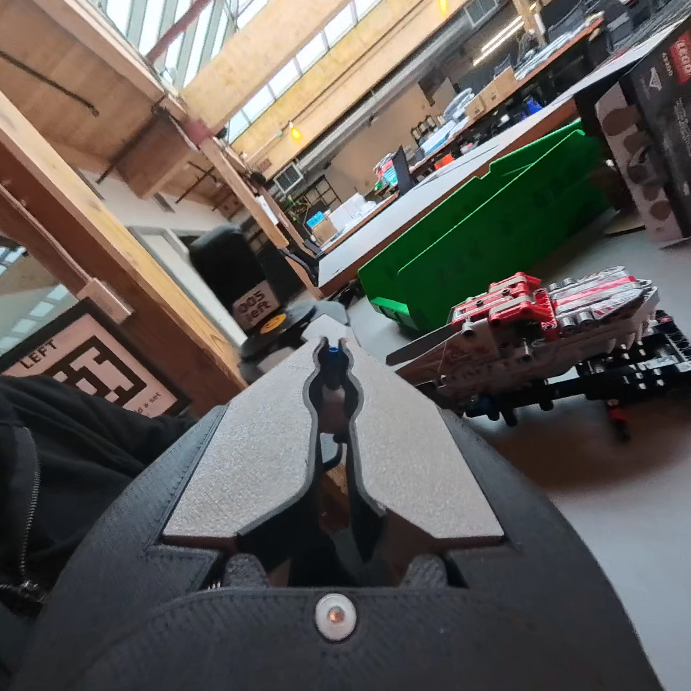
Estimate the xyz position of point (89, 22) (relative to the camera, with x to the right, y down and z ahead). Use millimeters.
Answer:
(-2052, -2538, 2989)

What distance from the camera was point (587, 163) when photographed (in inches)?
16.94

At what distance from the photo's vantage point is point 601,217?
448 mm

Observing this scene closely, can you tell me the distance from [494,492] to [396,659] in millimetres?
39

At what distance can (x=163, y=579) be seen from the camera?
0.174 ft

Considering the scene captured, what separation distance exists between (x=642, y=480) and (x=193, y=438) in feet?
0.699

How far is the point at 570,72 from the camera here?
298.3cm

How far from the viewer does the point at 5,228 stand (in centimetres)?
87.4

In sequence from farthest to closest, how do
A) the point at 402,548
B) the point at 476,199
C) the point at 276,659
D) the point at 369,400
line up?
the point at 476,199 → the point at 369,400 → the point at 402,548 → the point at 276,659

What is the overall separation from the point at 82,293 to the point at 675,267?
3.569ft

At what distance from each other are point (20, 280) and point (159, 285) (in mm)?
3602

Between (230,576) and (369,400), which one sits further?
(369,400)

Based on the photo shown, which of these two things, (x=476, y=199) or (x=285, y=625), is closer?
(x=285, y=625)

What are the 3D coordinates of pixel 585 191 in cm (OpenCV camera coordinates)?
(27.8, -17.4, 44.0)

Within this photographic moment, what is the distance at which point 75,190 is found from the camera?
95.0 centimetres

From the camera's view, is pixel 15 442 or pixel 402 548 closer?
pixel 402 548

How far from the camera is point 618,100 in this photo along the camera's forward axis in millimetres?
293

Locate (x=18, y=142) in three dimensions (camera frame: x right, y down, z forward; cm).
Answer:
(-78.2, -47.3, 85.9)

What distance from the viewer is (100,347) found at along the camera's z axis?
2.415ft

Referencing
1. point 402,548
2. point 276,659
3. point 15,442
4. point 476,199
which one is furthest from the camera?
point 476,199

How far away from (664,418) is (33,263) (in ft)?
15.359

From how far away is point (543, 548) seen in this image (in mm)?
61
